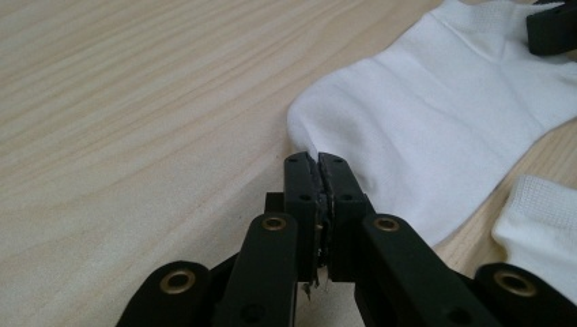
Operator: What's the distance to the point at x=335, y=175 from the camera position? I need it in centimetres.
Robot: 8.4 cm
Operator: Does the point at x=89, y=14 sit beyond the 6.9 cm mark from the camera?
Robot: Yep
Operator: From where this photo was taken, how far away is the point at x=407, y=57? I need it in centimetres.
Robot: 14.7 cm
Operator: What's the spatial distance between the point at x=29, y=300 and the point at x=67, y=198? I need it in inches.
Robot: 1.3 in
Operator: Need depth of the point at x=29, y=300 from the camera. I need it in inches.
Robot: 3.4 in
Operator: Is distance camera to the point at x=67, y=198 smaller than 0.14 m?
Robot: Yep
